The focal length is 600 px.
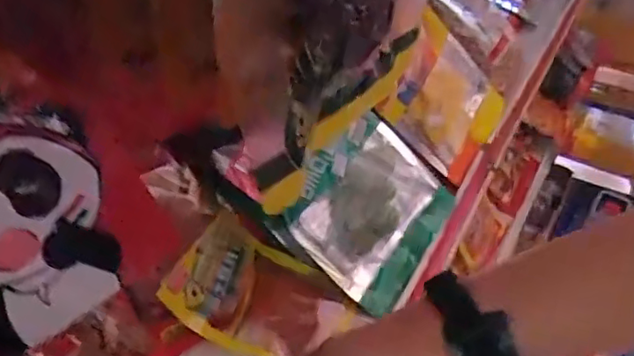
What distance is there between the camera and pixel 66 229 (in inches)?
7.58

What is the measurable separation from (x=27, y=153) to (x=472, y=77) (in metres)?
0.65

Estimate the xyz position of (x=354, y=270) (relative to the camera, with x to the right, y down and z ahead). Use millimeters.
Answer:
(35, 86, 563)

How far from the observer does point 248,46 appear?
0.22 meters

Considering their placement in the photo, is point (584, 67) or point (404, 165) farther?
point (584, 67)

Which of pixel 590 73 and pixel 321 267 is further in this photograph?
pixel 590 73

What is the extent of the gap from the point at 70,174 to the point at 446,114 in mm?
560

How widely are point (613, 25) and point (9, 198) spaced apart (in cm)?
173.0

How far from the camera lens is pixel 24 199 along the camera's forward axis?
7.30 inches

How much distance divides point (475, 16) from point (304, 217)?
0.41 meters

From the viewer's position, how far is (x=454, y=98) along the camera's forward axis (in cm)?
71.7

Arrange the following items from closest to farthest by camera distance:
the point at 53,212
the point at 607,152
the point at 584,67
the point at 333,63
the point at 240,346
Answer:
the point at 53,212 → the point at 333,63 → the point at 240,346 → the point at 584,67 → the point at 607,152

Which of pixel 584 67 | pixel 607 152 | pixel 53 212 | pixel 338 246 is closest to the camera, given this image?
pixel 53 212

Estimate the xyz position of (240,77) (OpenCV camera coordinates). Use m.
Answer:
(-0.029, -0.038, 0.227)

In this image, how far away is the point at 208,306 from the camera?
519 millimetres

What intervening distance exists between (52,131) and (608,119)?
5.476 ft

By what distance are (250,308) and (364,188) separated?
16.6cm

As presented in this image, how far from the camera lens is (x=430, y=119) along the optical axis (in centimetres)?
68.5

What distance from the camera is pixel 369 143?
61.6 centimetres

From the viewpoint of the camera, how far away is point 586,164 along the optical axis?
167.1cm

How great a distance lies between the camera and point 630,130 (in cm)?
162.1

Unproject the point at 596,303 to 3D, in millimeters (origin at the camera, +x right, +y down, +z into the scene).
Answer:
(165, 74, 356)
